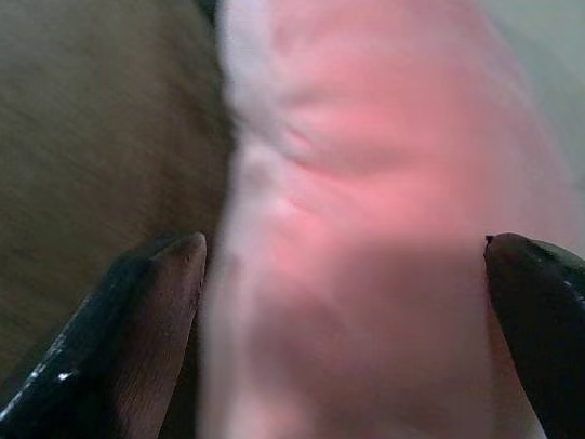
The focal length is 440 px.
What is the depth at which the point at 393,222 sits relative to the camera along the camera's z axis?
0.356 feet

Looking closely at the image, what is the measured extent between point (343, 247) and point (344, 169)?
2.3 centimetres

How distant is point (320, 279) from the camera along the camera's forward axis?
4.41 inches

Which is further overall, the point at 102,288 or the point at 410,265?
the point at 410,265

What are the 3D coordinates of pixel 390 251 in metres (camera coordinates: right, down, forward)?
(0.024, 0.008, 0.107)

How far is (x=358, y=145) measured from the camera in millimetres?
119

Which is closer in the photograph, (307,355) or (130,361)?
(130,361)

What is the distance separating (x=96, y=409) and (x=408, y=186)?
0.082 meters

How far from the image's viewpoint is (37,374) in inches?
2.48

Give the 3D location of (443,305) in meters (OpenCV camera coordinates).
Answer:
(0.034, 0.020, 0.100)

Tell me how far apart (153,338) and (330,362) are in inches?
1.81

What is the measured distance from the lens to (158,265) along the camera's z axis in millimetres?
82

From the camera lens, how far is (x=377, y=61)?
129 mm

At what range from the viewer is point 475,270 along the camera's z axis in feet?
0.327

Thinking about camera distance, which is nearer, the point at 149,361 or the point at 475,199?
the point at 149,361

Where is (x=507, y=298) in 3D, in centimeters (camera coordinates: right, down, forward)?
(4.6, 1.7, 9.2)

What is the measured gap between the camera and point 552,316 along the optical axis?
0.077 m

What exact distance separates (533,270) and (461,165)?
0.038 meters

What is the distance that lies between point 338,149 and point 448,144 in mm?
29

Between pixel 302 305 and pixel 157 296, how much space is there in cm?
4.3

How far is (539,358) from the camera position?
0.270ft
